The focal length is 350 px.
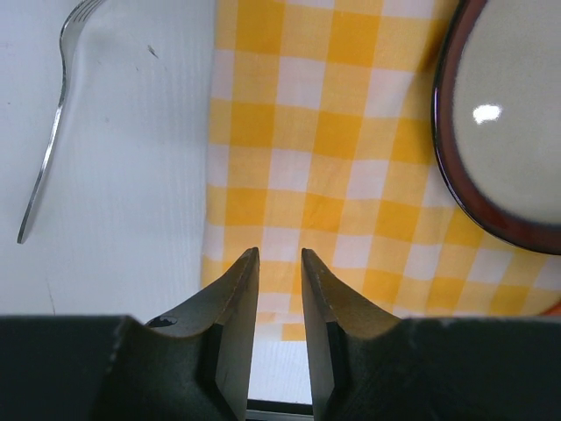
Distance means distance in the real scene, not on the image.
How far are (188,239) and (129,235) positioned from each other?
4.1 centimetres

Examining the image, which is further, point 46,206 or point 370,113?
point 46,206

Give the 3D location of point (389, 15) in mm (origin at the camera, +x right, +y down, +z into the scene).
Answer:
(55, -103, 174)

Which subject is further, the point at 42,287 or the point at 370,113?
the point at 42,287

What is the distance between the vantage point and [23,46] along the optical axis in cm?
18.8

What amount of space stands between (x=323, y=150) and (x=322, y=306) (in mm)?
134

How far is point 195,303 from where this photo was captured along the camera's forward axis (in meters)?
0.086

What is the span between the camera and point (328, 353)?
0.213 feet

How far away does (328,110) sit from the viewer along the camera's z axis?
0.635 feet

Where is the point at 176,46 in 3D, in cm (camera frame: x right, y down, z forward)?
(-5.8, -9.3, 18.7)

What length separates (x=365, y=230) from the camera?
0.224 m

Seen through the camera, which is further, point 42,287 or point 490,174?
point 42,287

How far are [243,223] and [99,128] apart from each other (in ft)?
0.340

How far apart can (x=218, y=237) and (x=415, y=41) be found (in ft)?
0.521

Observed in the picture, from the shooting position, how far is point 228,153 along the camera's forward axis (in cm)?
20.3

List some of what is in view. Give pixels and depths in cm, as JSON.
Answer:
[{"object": "metal fork", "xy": [52, 140], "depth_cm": 20.9}]

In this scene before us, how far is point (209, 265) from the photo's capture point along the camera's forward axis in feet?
0.758

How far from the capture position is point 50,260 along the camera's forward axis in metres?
0.243
